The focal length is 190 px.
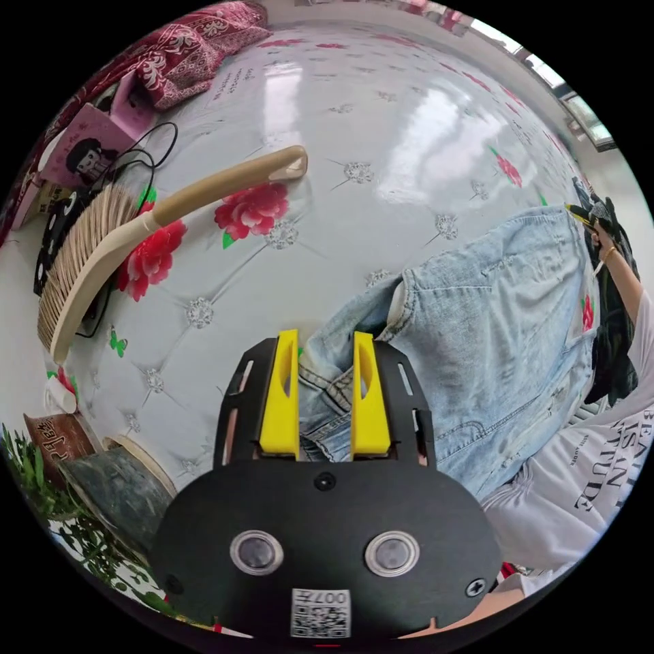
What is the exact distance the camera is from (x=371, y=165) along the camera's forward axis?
167 mm

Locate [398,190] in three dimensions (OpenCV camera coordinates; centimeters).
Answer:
(7.8, -16.0, 17.2)

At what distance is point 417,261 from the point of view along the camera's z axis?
0.18 m

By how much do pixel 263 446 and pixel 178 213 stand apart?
0.692 ft

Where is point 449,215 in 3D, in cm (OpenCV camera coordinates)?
(14.5, -14.1, 17.9)

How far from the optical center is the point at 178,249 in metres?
0.16

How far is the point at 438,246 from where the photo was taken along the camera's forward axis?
0.18 meters

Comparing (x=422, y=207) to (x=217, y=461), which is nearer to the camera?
(x=217, y=461)

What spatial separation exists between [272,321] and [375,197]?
6.65 inches

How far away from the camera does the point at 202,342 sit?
0.564 ft

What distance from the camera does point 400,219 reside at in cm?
17.6

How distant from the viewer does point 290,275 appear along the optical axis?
0.17 meters

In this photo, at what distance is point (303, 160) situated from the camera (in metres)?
0.14

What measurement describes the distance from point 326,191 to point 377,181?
0.197ft

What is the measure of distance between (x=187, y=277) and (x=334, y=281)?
0.15 metres

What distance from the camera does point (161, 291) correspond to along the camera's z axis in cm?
16.2

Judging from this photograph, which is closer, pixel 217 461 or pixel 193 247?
pixel 217 461

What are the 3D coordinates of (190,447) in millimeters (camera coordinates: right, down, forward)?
(-180, 148, 181)

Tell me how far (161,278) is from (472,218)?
387mm

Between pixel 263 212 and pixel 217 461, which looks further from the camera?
pixel 263 212

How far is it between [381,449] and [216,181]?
0.748 feet
